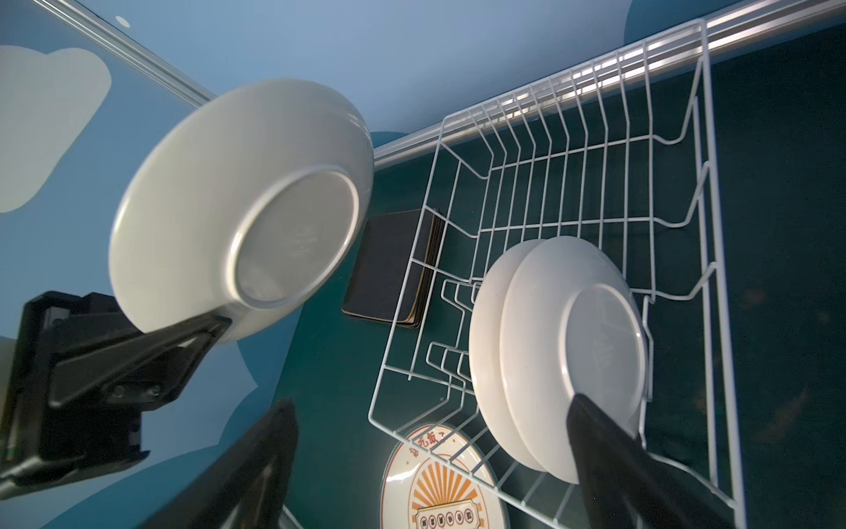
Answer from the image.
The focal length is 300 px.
you're the gripper. is the round white plate seen at [238, 196] less than 30 centimetres from your fingertips? Answer: yes
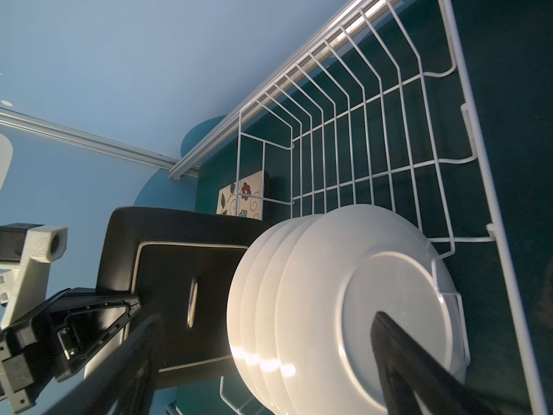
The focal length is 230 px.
you're the gripper. is the white holder seen at [29, 260] less than 40 centimetres from your fingertips? Answer: yes
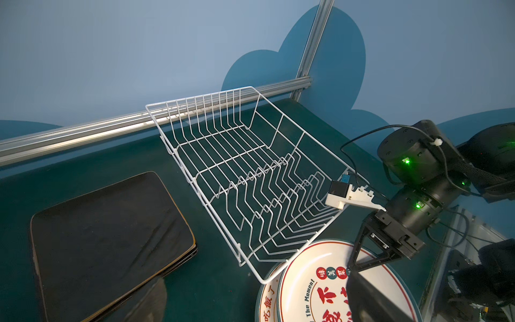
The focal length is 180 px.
you're the gripper. is the top round plate seen at [315, 276] less than 36 centimetres from your fingertips? Answer: yes
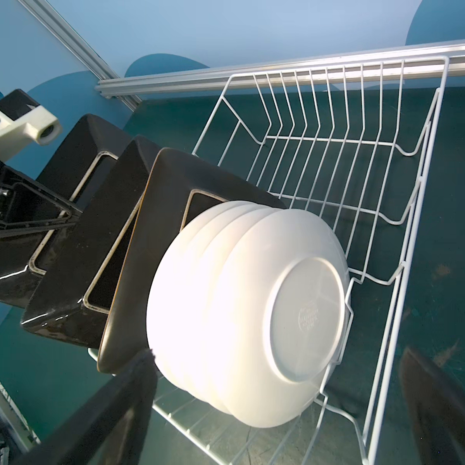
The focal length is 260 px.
you're the gripper. is the black plate seen at [7, 262] less than 30 centimetres from your fingertips? Answer: no
